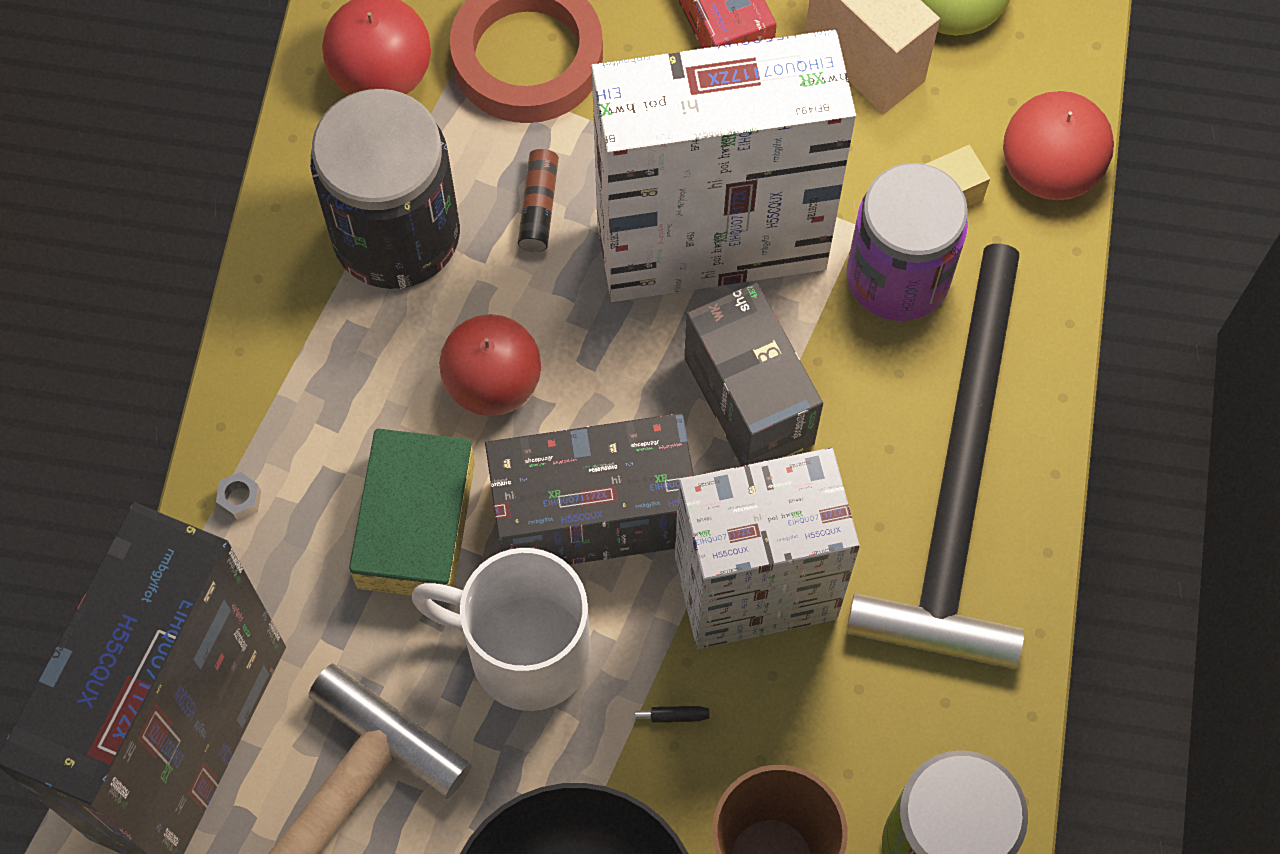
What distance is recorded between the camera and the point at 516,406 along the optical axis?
4.690 feet

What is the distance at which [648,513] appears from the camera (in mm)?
1354

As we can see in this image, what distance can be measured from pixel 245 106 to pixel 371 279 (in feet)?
3.645

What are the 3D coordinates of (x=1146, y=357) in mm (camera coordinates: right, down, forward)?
(562, -77, 2403)

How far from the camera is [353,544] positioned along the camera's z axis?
138.3 cm

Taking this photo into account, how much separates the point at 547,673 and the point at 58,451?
1206mm

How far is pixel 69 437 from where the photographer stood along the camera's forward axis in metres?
2.366

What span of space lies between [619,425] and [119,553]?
33.7 cm

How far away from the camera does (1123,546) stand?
2322 millimetres

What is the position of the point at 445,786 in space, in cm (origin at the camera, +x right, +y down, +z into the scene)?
(-12.0, 22.3, 134.1)

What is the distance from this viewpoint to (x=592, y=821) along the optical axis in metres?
1.334

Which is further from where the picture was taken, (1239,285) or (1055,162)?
(1239,285)

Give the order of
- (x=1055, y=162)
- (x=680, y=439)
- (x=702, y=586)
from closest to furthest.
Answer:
1. (x=702, y=586)
2. (x=680, y=439)
3. (x=1055, y=162)

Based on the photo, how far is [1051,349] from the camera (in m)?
1.476

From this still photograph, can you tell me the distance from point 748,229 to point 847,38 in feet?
0.602

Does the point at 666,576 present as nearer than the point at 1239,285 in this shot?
Yes

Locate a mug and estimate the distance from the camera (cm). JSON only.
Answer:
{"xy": [519, 626], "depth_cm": 139.9}

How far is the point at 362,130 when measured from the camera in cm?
139.0
